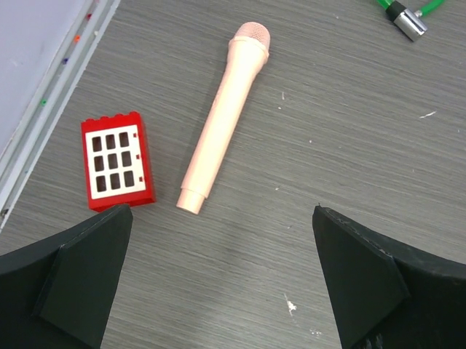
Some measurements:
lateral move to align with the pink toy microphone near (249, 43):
right: 2.9 cm
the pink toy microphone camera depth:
35.5 cm
